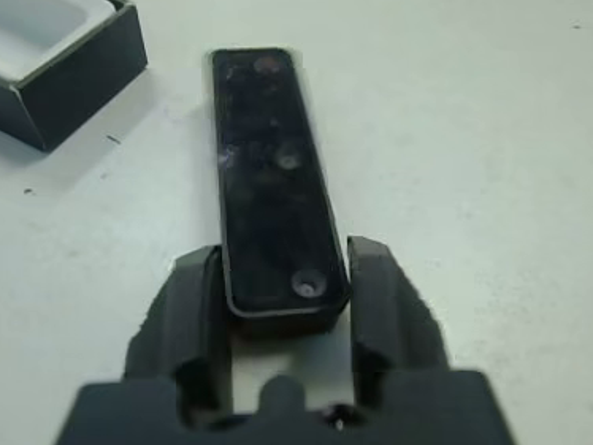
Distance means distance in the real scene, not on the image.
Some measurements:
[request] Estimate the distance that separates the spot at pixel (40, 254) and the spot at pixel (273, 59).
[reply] ~8.7 centimetres
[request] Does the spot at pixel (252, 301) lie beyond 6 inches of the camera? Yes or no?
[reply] No
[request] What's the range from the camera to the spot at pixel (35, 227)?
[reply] ~12.7 centimetres
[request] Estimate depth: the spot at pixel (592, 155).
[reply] ~16.6 centimetres
